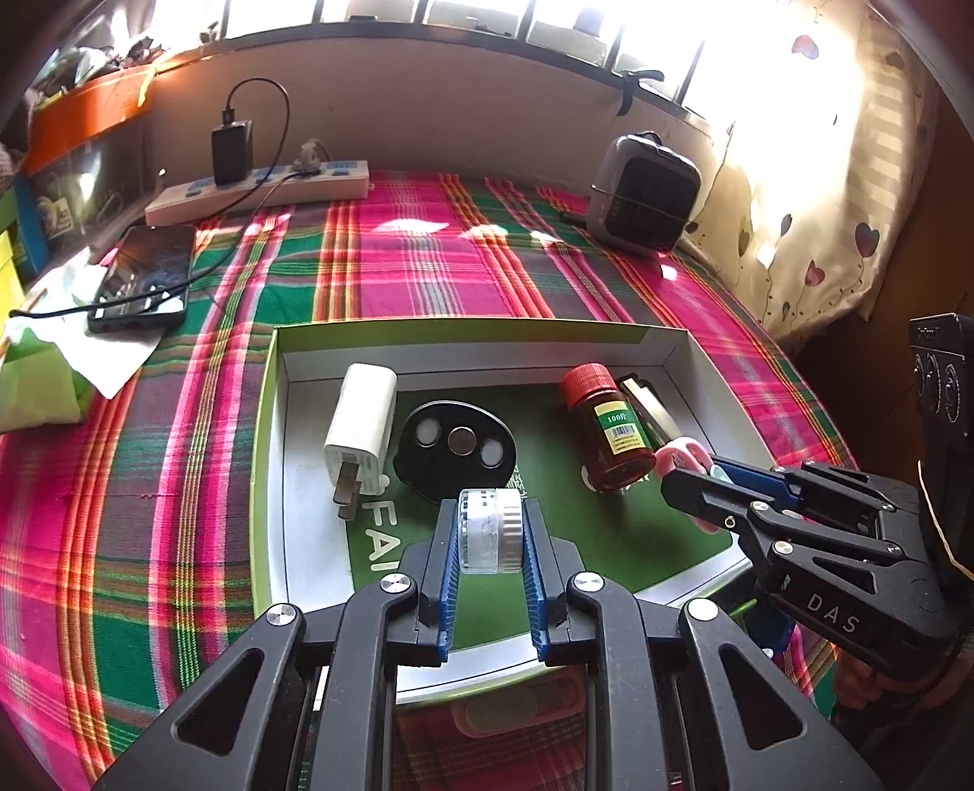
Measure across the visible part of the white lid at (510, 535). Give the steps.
Actual size ≈ 2.6 cm
Endpoints: (509, 488), (511, 572)
Apparent size = √((511 - 509)² + (572 - 488)²) = 84 px
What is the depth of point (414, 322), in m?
0.164
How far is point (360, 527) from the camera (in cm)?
13.4
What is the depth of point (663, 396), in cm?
22.4
